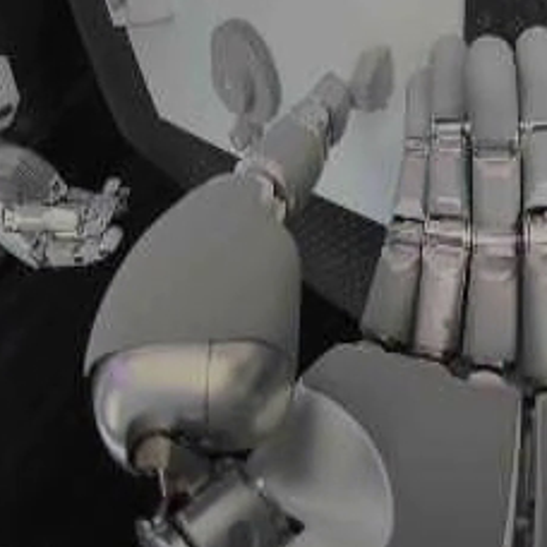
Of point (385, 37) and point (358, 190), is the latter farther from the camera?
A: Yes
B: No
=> A
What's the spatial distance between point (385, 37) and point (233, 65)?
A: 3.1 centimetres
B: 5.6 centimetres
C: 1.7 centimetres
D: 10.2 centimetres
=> D
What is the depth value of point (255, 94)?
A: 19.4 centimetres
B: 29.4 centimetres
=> A
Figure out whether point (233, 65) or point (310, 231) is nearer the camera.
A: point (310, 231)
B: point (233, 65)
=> B
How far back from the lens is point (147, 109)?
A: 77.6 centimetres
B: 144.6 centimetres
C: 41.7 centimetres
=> C
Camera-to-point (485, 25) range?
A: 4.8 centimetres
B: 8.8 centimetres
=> B
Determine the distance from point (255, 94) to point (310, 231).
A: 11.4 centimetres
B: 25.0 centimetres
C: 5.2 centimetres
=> A
